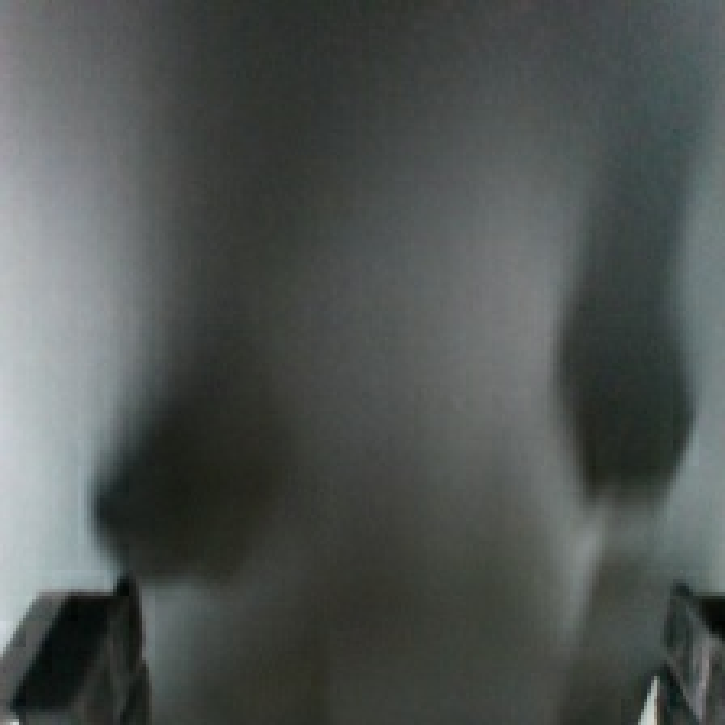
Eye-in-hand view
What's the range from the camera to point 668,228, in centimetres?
Around 7.1 centimetres.
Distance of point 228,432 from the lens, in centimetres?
Depth: 7.8 centimetres.
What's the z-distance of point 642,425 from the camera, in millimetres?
It's about 82 millimetres away.
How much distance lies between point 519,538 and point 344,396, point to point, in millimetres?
Looks like 36 millimetres.
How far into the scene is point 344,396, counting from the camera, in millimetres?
It's about 77 millimetres away.
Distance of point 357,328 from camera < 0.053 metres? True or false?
False.
